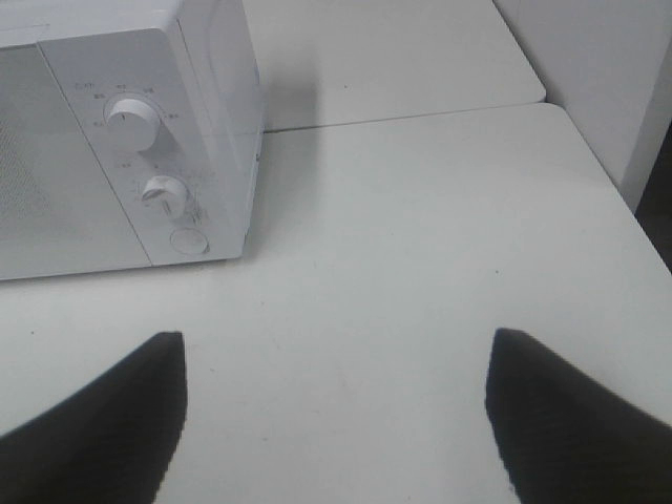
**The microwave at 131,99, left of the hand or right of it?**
left

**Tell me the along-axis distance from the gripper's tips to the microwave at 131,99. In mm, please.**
311

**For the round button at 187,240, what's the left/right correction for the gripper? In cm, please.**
13.6 left

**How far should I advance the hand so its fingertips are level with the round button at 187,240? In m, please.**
0.374

